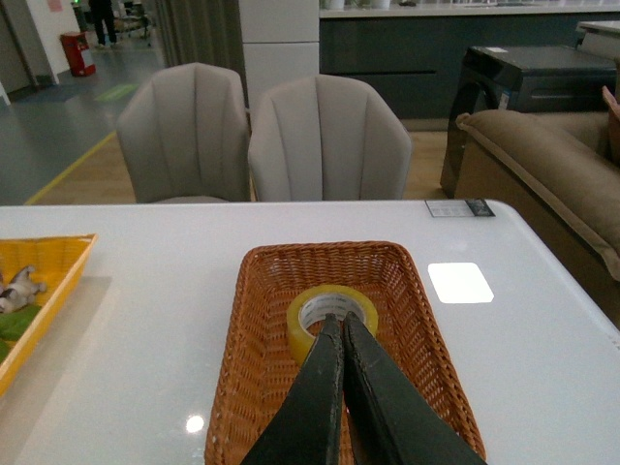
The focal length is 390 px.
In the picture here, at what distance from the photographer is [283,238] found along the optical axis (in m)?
0.730

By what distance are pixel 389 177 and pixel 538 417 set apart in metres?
0.763

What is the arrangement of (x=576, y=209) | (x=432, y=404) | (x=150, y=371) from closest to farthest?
(x=432, y=404), (x=150, y=371), (x=576, y=209)

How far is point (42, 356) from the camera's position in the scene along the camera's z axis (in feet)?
1.661

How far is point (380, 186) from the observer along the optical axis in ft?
3.727

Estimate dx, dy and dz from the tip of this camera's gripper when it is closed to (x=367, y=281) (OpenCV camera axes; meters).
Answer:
(0.080, 0.046, 0.493)

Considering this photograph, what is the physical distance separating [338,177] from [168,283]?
0.702 metres

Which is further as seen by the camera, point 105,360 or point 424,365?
point 105,360

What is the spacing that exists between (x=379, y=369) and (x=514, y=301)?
1.987ft

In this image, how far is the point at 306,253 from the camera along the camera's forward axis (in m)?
0.582

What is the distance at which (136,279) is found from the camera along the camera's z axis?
0.636 m

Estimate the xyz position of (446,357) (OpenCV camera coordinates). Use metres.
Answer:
(0.145, 0.129, 0.409)

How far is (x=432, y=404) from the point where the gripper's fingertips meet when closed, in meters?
0.355

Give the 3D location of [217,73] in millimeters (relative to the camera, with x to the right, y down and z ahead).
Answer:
(-318, -561, 1317)

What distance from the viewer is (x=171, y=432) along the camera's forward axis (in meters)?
0.420

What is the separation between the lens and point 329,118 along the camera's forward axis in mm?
1134

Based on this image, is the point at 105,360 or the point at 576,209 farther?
the point at 576,209

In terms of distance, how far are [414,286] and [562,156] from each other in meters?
0.944

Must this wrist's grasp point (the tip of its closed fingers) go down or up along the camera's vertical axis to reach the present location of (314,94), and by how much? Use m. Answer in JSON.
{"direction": "up", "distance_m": 0.440}

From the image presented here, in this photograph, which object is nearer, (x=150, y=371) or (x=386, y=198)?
(x=150, y=371)

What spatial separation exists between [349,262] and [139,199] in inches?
43.79

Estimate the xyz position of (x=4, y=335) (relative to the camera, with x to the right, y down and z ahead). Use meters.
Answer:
(-0.414, 0.134, 0.517)

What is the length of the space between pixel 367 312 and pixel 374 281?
13.1 cm

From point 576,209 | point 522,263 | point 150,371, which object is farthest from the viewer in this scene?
point 576,209

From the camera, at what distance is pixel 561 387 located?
1.549 ft

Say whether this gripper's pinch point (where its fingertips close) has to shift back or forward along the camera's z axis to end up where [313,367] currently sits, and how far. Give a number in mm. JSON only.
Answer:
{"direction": "back", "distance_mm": 24}

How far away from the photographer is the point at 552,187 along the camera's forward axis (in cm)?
111.0
